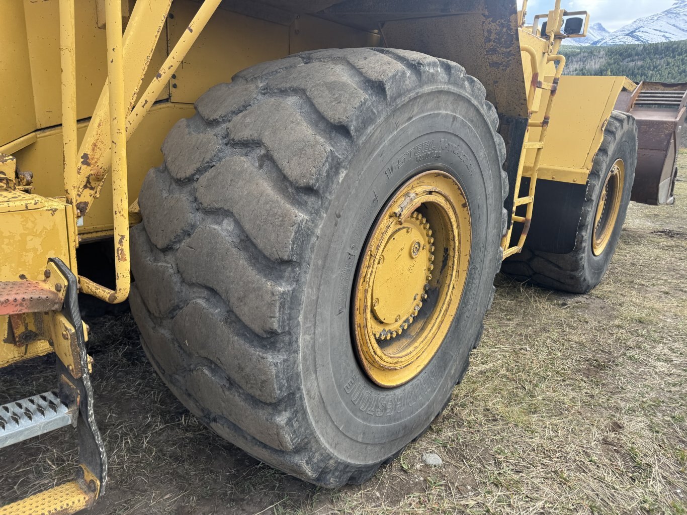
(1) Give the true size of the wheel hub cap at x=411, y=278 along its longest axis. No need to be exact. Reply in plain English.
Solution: It comes to about 3 feet.
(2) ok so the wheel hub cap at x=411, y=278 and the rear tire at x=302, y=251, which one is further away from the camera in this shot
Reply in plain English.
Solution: It's the wheel hub cap.
